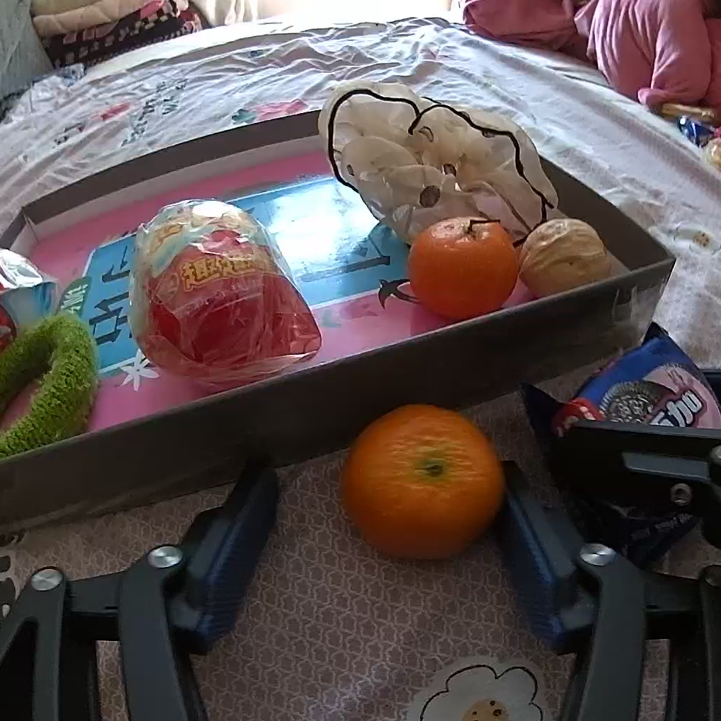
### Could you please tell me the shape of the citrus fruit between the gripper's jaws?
Round, slightly flattened

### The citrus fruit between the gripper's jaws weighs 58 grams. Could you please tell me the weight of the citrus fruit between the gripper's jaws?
58 grams

### Give me the width of the loose orange near (422, 480), please. In centimetres, please. Just the number.
3.8

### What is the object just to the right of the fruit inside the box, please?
A walnut

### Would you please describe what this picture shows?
A robot gripper is positioned around an orange citrus fruit on a patterned bedsheet, in front of a shallow box holding a red wrapped package, another citrus fruit, a walnut, a scrunchie-like sheer fabric item and a fuzzy green object.

